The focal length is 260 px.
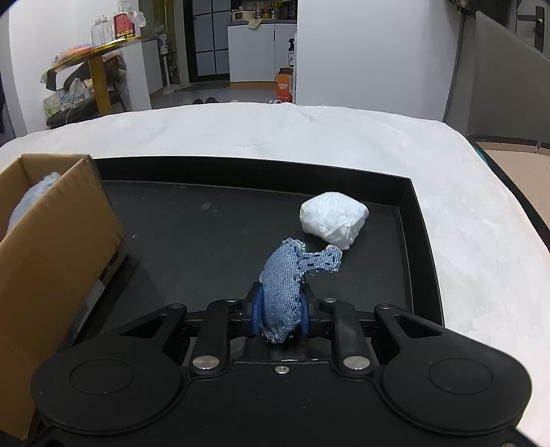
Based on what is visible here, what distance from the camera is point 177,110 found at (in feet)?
1.573

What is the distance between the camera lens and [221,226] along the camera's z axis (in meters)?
0.198

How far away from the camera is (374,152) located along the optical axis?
30.8 centimetres

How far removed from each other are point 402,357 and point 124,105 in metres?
1.715

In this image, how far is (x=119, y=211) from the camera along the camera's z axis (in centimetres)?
21.6

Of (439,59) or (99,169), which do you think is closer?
(99,169)

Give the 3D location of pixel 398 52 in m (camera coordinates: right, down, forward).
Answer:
(0.577, -0.846, 0.939)

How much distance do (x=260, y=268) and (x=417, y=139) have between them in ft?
1.080

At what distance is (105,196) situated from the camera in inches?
5.33

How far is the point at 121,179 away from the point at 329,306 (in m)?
0.269

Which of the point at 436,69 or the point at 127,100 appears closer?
the point at 436,69

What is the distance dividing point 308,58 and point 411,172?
1.089 metres

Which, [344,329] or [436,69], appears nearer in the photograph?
[344,329]

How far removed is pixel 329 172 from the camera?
20.5 cm

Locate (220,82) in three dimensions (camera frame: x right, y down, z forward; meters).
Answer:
(-0.654, -1.579, 2.452)

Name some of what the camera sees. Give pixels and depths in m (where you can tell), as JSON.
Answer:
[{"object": "shallow black tray", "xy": [418, 241], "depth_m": 0.158}, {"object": "open brown cardboard box", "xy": [58, 241]}, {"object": "frayed blue denim pouch", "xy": [287, 279], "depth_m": 0.125}]

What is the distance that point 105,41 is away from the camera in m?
0.706

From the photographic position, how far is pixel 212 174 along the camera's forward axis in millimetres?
230
